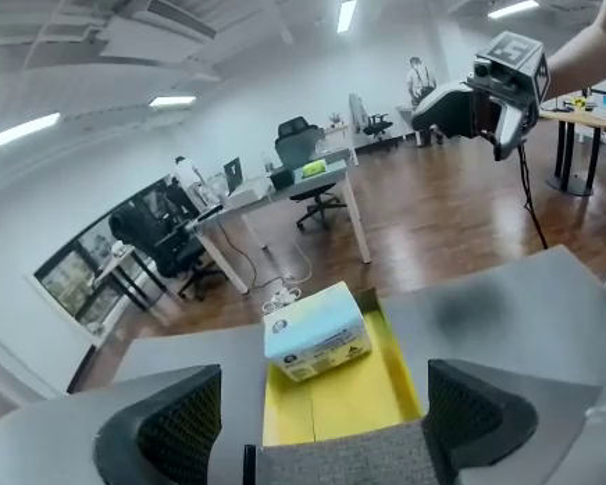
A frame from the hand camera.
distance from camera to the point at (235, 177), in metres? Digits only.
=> 1.704
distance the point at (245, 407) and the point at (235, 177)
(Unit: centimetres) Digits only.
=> 170.9
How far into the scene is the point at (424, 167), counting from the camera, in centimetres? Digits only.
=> 259.9
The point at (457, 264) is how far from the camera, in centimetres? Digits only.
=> 115.6
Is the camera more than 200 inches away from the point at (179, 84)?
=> no
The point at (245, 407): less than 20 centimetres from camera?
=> no
